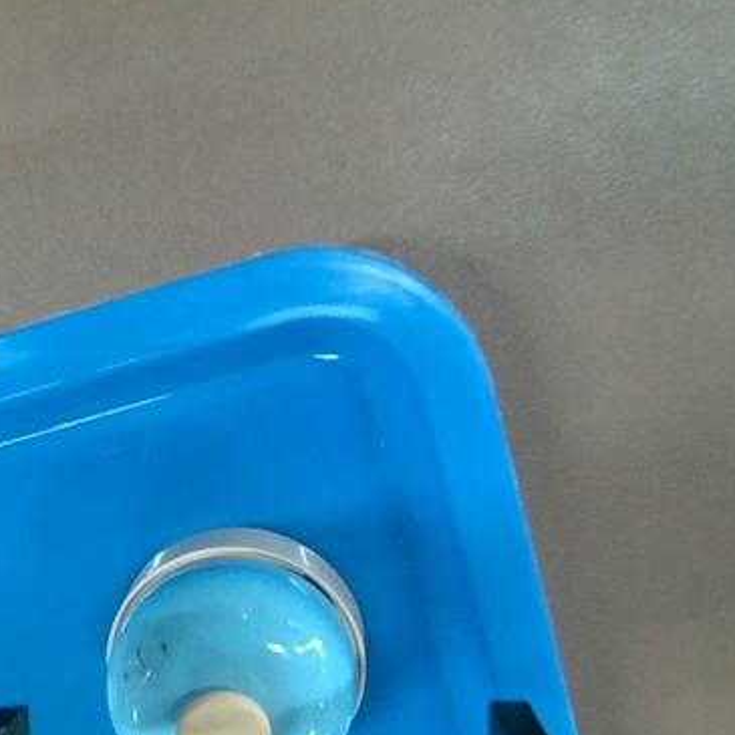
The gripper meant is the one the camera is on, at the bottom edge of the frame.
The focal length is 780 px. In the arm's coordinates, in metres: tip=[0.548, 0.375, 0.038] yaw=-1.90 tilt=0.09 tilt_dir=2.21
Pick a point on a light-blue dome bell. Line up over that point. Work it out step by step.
Light-blue dome bell: pixel (234, 669)
Going straight down, the gripper lands at: (259, 717)
Offset right in the picture ≈ -0.005 m
Offset up in the picture ≈ 0.010 m
Picture right, in the arm's axes = (cos(yaw), sin(yaw)) = (cos(-1.90), sin(-1.90)) = (-0.323, -0.946)
Picture up, in the arm's axes = (-sin(yaw), cos(yaw)) = (0.946, -0.323)
Move = offset right × picture right + offset up × picture up = -0.005 × (-0.323, -0.946) + 0.010 × (0.946, -0.323) = (0.011, 0.001) m
Target = tip + move = (0.548, 0.375) + (0.011, 0.001) = (0.559, 0.376) m
Length of the move = √(0.011² + 0.001²) = 0.011 m
Lined up before moving (within 0.02 m)? 0.011 < 0.02, so yes
